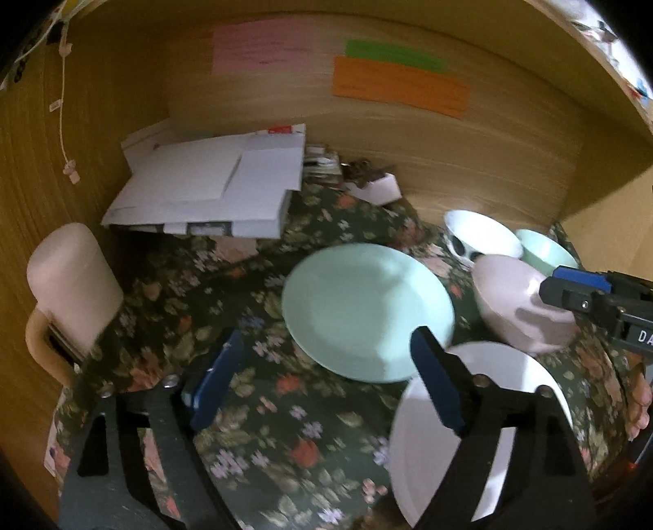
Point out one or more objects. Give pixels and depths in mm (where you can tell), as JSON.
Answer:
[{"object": "pink bowl", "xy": [518, 302], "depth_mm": 262}, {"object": "white plate", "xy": [508, 367], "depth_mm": 177}, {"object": "white bowl", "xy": [478, 232], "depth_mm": 387}, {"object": "small mint bowl", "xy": [547, 249]}, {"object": "mint plate", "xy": [367, 310], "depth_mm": 264}, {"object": "pink mug", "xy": [74, 281]}]

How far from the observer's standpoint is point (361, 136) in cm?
33.1

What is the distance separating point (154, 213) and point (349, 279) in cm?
22.5

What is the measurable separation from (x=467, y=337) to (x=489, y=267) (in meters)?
0.099

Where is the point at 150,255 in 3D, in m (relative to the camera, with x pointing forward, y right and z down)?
(0.244, -0.208, -0.009)

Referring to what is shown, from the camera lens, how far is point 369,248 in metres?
0.319

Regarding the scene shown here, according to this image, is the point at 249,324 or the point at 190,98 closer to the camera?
the point at 249,324

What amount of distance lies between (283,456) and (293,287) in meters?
0.169

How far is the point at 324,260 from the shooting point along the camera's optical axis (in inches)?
11.89

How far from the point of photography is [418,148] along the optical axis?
33.6 centimetres

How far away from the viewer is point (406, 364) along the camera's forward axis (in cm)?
20.6

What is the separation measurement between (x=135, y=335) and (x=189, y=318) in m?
0.066

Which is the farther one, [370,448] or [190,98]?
[190,98]

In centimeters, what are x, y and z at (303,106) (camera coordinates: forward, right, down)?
(30.3, -3.3, -22.1)

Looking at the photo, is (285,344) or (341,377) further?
(285,344)

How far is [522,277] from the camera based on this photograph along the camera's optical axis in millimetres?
265

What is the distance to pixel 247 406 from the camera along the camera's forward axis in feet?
0.566

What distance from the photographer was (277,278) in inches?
11.38
